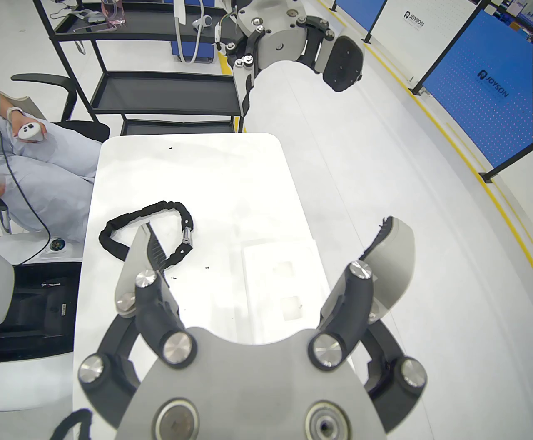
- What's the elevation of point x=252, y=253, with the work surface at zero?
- 40mm.
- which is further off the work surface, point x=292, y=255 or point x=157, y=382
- Point x=157, y=382.
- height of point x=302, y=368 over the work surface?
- 457mm.
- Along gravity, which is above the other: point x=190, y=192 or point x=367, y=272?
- Point x=367, y=272.
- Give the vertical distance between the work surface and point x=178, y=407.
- 456mm.
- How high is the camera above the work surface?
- 522mm.
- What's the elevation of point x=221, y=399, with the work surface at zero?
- 457mm.
